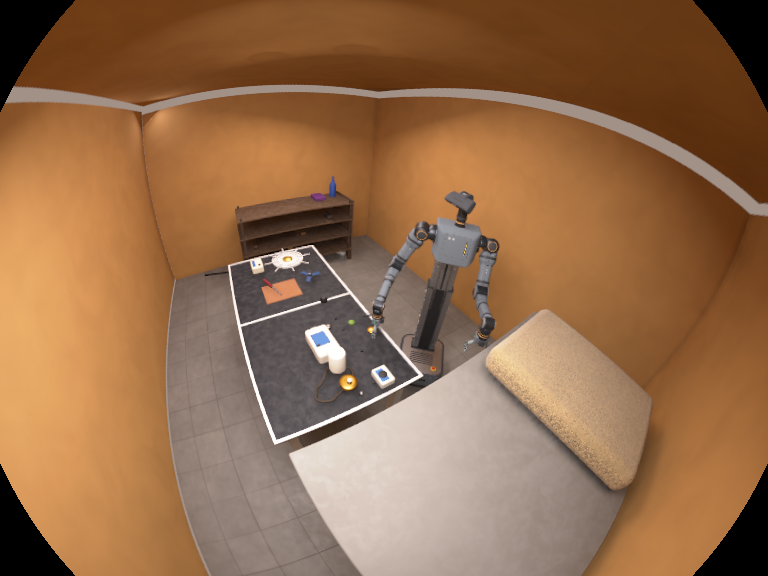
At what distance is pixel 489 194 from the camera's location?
2.353 metres

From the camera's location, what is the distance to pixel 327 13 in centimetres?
66.9

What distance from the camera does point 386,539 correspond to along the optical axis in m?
0.513

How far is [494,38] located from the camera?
0.738m

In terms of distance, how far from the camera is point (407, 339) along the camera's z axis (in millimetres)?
2360

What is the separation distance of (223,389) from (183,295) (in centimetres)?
180.7

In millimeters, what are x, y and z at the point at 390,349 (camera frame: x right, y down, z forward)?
(42, 394, 1599)

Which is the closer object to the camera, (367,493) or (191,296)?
(367,493)

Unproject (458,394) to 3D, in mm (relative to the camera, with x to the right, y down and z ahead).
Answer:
(322, 461, 1003)

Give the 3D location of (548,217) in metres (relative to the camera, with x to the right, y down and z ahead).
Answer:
(1.470, -0.630, 1.885)

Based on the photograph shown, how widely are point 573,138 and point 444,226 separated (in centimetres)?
148.7

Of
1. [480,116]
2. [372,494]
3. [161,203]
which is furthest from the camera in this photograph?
[161,203]

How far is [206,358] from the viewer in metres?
2.105

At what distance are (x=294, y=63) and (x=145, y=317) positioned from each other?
108.97 inches

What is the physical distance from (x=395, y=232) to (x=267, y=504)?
12.386 ft

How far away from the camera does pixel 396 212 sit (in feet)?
12.378

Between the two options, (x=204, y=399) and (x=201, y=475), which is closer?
(x=201, y=475)

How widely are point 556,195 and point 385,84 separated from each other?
2497 mm

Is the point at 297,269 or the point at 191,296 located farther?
the point at 191,296

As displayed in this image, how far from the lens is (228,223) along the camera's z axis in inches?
124.00

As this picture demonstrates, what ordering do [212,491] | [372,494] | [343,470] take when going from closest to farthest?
1. [372,494]
2. [343,470]
3. [212,491]

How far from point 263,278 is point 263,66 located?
6.534ft

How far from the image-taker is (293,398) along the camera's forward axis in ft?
4.033
